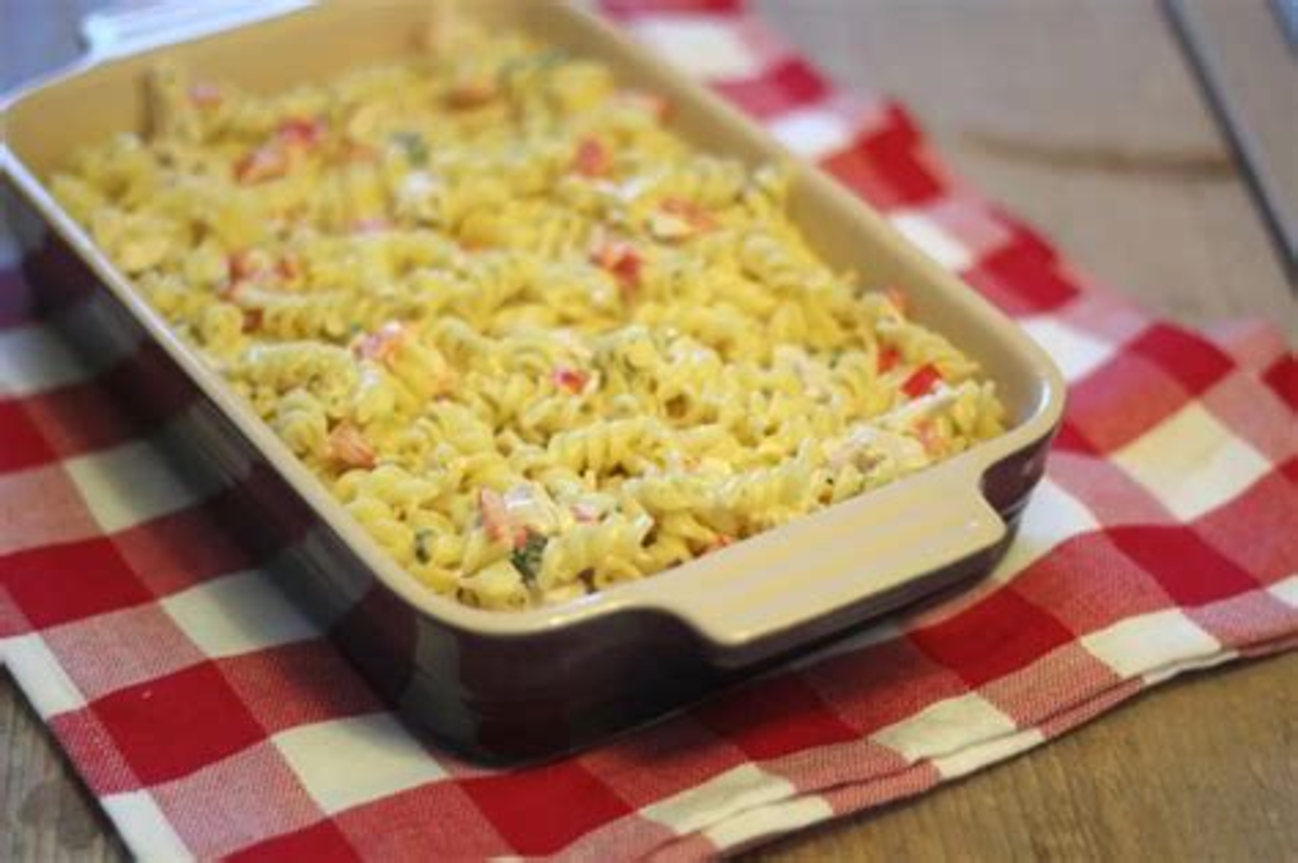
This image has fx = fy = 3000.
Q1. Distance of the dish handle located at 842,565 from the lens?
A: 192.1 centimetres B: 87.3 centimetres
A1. B

